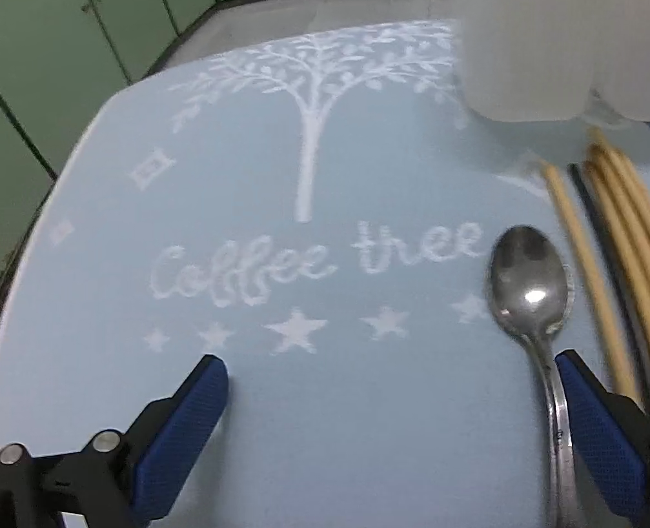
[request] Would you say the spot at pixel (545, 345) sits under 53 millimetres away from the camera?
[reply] no
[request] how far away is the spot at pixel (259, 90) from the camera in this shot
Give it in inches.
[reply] Roughly 8 inches.
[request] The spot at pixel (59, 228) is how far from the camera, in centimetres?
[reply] Around 19 centimetres.
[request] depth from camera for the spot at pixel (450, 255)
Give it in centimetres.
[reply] I'd estimate 13 centimetres.
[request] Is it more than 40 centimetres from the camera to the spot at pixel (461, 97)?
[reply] no
